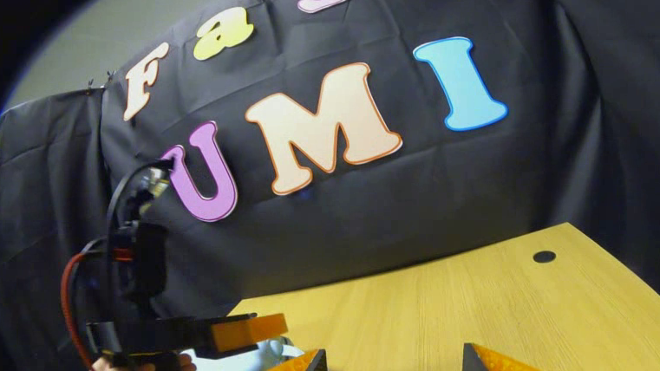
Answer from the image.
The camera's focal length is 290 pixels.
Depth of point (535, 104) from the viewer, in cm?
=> I'd estimate 59.6 cm.
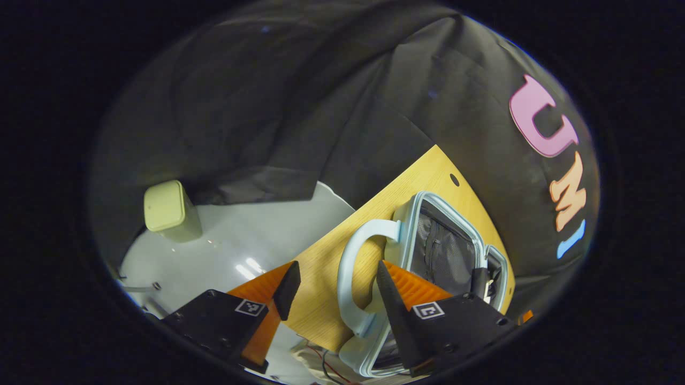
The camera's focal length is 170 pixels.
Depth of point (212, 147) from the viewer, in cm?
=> I'd estimate 40.7 cm.
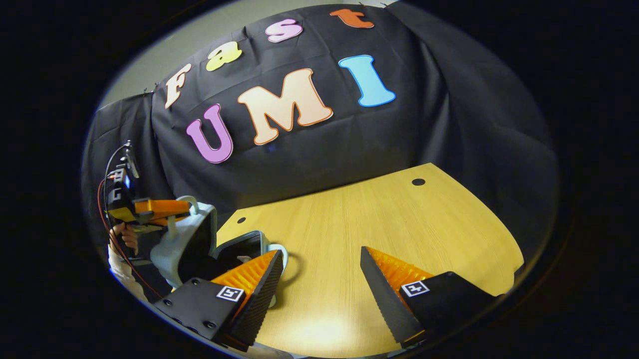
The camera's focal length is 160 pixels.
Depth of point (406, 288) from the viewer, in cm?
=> I'd estimate 6.3 cm.
